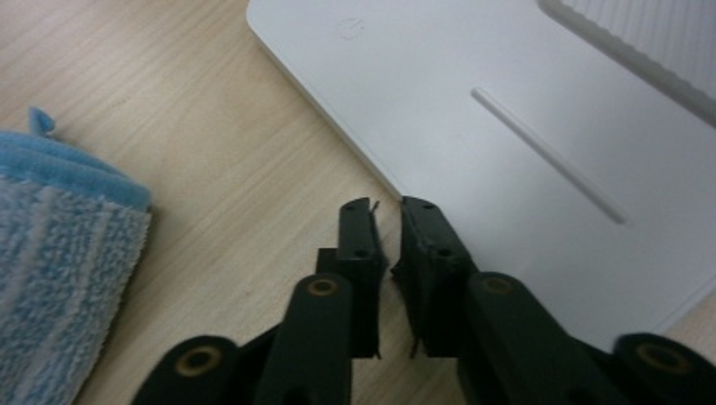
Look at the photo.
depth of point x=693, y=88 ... 4 inches.
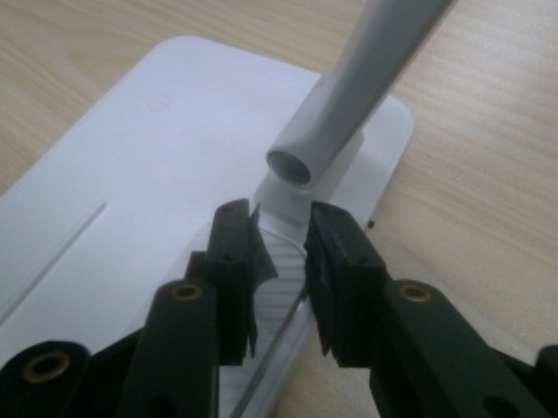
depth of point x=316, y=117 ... 4 inches.
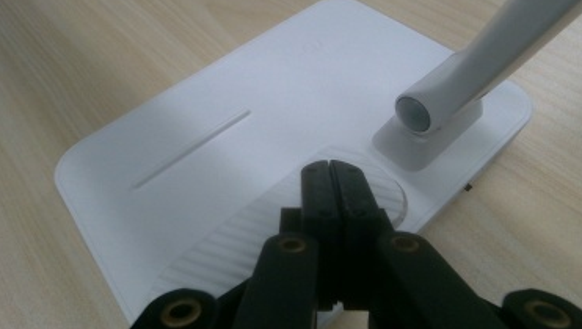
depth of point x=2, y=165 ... 6 inches.
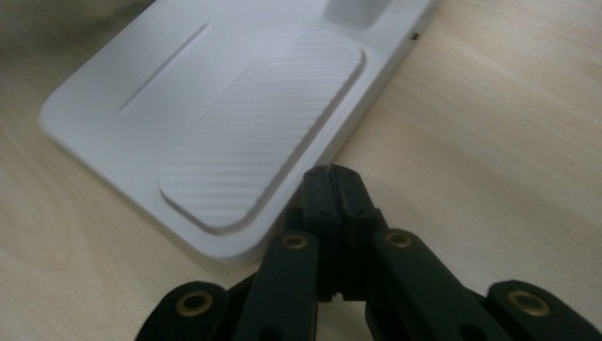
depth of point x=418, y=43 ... 6 inches.
